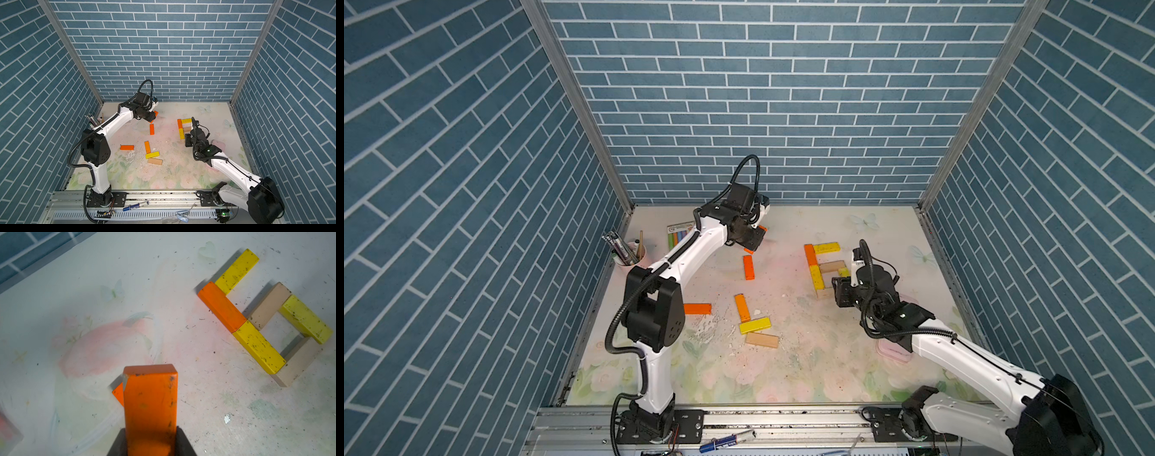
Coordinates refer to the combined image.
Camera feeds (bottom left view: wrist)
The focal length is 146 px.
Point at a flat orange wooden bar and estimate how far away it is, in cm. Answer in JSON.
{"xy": [150, 399], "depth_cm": 7.6}
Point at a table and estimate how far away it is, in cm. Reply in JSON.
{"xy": [207, 422], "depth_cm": 24.0}
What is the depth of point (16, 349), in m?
0.251
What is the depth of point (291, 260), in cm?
27.6
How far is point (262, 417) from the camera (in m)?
0.242
